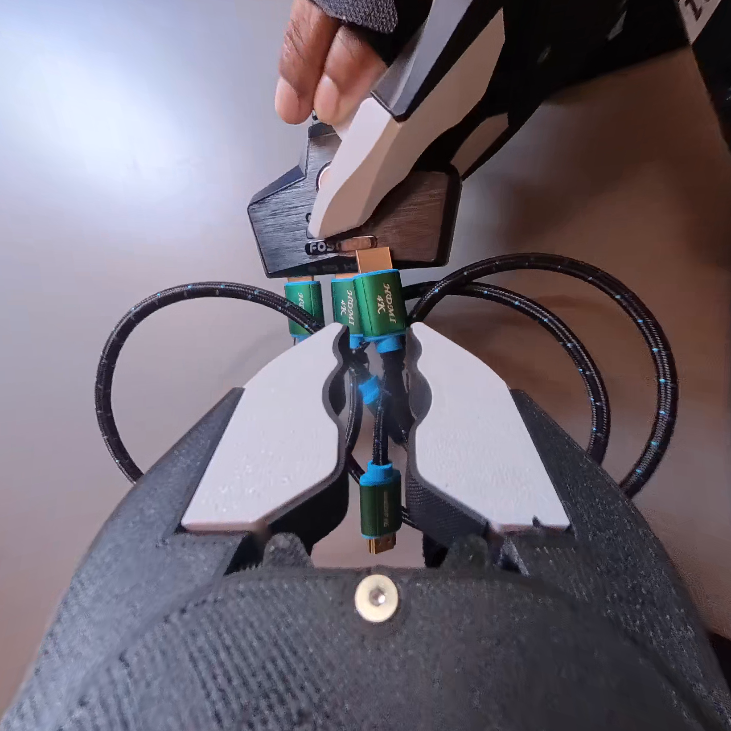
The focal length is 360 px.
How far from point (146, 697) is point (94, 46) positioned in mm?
352

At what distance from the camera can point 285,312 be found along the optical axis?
6.24 inches

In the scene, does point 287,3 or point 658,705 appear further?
point 287,3

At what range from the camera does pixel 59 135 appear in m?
0.243

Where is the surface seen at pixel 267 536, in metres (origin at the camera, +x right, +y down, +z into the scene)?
(-0.017, 0.030, 0.064)

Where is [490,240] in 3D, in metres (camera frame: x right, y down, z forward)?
(0.078, -0.077, 0.214)

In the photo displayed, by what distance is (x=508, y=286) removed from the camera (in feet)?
0.702

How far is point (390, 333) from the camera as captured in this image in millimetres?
143

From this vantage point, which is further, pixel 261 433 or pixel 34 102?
pixel 34 102

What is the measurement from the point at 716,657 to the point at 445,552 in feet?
0.491

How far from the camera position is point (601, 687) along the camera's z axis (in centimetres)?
4.2

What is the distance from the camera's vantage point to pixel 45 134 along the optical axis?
24.4 centimetres

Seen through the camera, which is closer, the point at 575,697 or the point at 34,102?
the point at 575,697

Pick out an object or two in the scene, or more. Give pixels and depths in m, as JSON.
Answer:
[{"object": "counter", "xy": [90, 110], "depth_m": 0.240}]

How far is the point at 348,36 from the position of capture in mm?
111

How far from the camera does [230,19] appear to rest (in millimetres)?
228

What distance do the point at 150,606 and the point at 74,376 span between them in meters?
0.252

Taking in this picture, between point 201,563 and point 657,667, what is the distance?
0.065 meters
